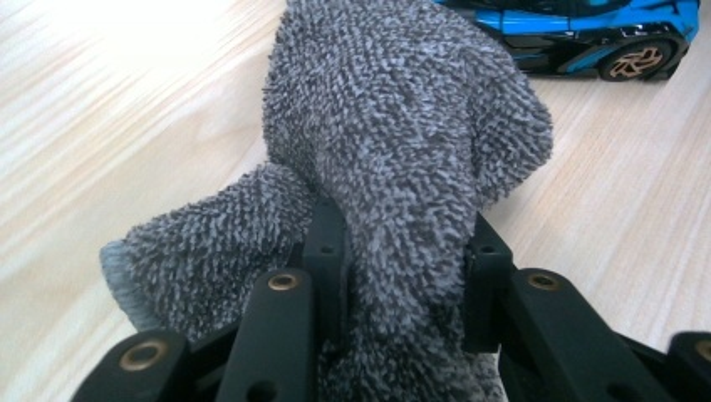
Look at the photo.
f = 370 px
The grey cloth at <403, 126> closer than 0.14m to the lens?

Yes.

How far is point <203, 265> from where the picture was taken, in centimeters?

8.5

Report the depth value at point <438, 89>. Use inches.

3.1

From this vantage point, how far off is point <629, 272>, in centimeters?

12.2

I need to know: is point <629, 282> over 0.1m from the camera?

Yes.

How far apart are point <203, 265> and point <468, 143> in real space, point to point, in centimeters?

6.7

